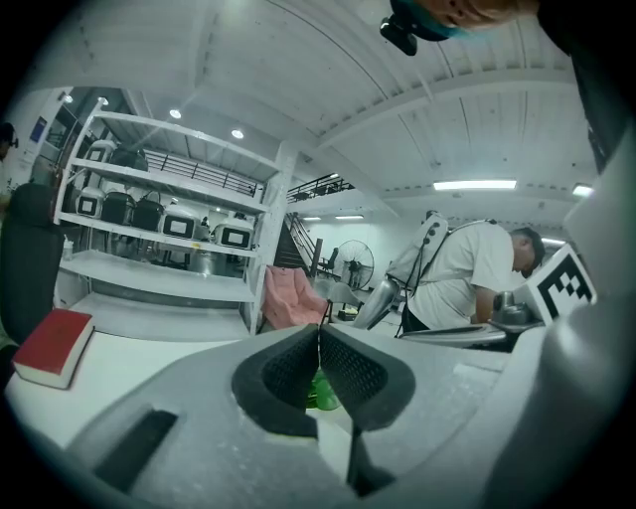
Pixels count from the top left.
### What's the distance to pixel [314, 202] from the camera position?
552.0 cm

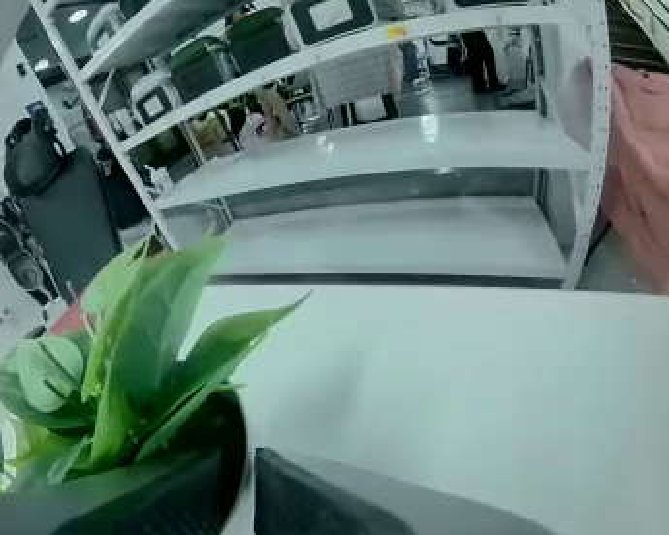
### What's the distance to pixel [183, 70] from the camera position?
107.6 cm

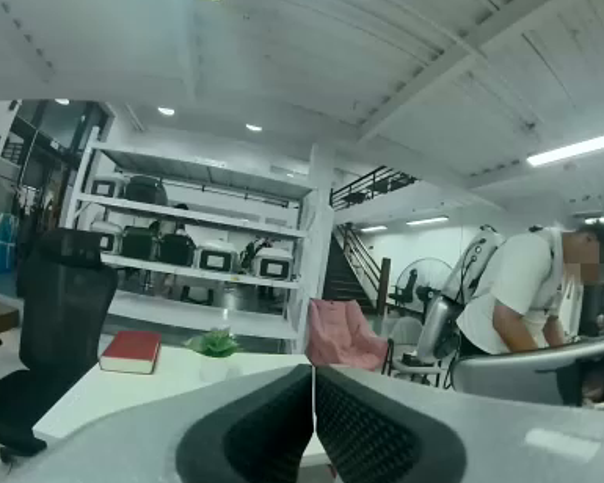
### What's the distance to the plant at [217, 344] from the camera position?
69.5 cm

